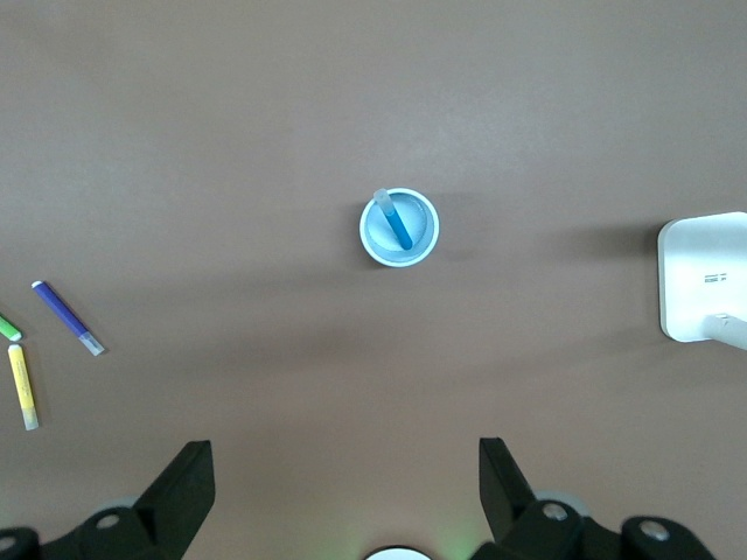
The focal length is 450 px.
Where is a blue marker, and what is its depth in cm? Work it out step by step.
Location: (40, 286)
Edges: (35, 281), (99, 352)
Apparent size = sqrt((99 - 35)**2 + (352 - 281)**2) = 96 px
True size ~ 13.2 cm
Distance = focal length * true size / apparent size = 450 * 13.2 / 96 = 61.9 cm
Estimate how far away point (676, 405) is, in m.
0.643
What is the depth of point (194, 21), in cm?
57.2
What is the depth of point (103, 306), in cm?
64.6
